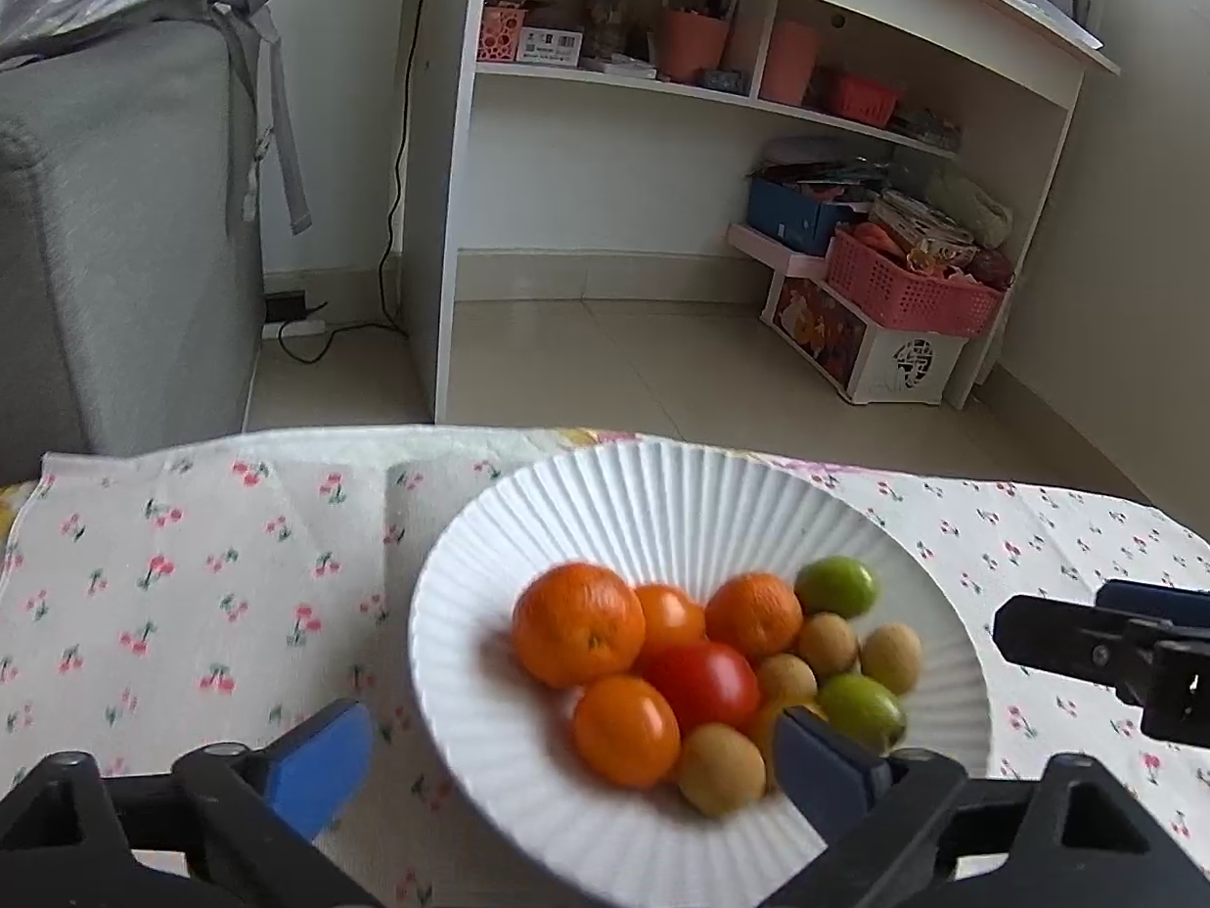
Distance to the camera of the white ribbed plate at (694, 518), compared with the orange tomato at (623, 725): farther.
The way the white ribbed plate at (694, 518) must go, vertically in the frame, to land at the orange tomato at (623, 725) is down.
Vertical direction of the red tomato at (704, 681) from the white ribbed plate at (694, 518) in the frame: down
